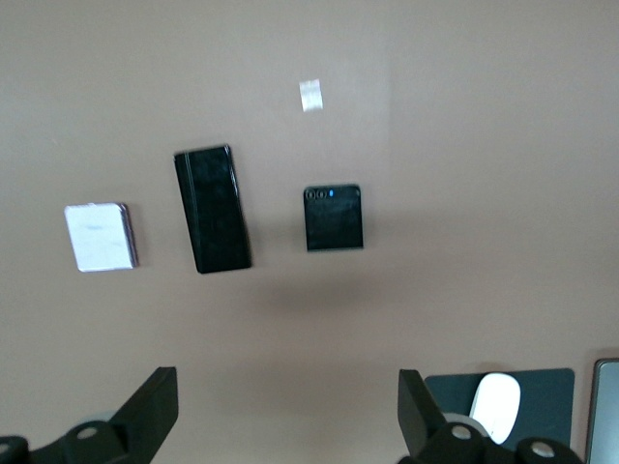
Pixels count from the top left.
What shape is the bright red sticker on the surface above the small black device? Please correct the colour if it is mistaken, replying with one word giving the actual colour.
White
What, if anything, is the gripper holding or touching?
The gripper is not holding anything; its jaws are open and empty.
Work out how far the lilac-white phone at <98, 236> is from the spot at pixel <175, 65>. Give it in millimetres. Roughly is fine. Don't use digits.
Two hundred thirty-six millimetres.
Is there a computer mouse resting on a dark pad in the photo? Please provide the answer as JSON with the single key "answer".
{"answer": "yes"}
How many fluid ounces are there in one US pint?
16 fluid ounces
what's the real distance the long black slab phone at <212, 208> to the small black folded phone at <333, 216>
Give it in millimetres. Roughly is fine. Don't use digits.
One hundred fifty-three millimetres.
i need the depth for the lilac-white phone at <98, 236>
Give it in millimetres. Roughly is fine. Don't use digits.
Four hundred eighty millimetres.
